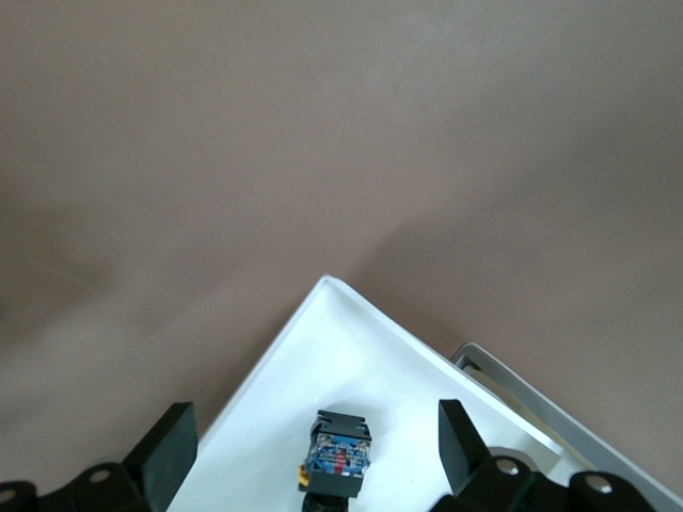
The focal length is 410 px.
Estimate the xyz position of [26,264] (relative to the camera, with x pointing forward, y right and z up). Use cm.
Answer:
(31.8, -24.7, -0.5)

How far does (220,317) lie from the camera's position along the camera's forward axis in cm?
33.8

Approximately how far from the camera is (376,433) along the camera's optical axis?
0.282 m

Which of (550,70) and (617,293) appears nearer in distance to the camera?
(550,70)

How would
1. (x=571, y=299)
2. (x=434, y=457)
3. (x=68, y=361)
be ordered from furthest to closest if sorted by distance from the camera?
(x=571, y=299), (x=68, y=361), (x=434, y=457)

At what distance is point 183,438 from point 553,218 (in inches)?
13.03

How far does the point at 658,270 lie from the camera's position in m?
0.369

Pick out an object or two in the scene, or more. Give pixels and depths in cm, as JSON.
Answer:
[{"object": "button", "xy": [339, 457], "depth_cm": 25.1}]

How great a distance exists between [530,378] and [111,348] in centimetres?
36.2

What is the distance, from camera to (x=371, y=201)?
1.102ft

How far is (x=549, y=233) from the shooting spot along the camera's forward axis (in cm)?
35.4

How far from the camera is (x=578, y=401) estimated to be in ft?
1.248

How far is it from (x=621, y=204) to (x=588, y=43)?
137mm

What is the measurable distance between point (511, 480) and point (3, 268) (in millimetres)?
377

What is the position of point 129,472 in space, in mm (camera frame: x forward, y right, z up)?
(111, -58, -58)

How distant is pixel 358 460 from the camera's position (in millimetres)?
252

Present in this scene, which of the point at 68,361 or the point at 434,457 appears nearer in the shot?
the point at 434,457

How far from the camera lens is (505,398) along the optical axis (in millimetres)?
279
